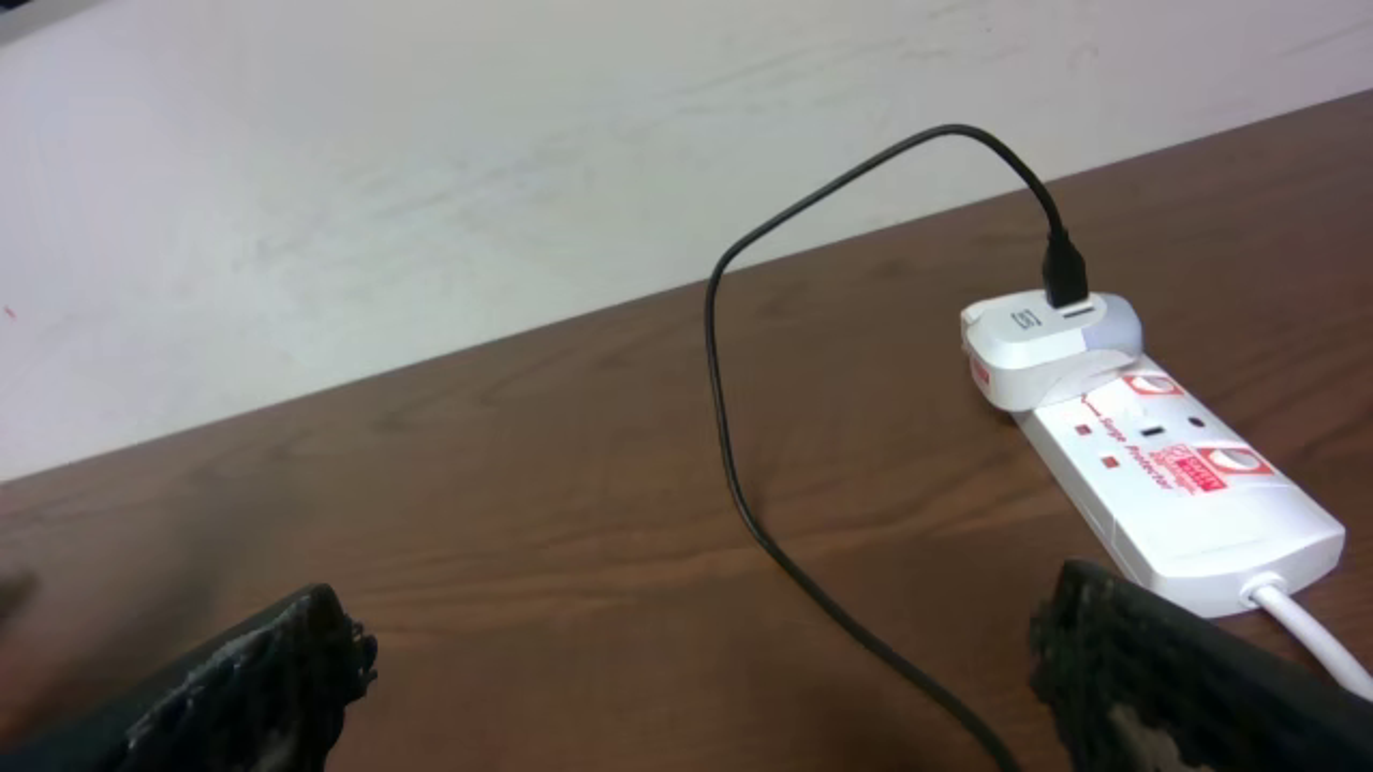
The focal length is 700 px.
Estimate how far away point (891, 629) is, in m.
0.27
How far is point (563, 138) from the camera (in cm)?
54.5
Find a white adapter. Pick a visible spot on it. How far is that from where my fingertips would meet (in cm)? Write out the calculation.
Where the fingertips would meet: at (678, 637), depth ≈ 9.5 cm
White adapter: at (1045, 352), depth ≈ 30.1 cm
Ahead = object depth − fingertip depth = 30.1 − 9.5 = 20.6 cm
Right of the fingertips ≈ 15.9 cm
Down from the fingertips ≈ -4.7 cm
Distance = √(ahead² + right² + down²) = √(20.6² + 15.9² + (-4.7)²) = 26.4 cm
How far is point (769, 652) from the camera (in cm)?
28.0
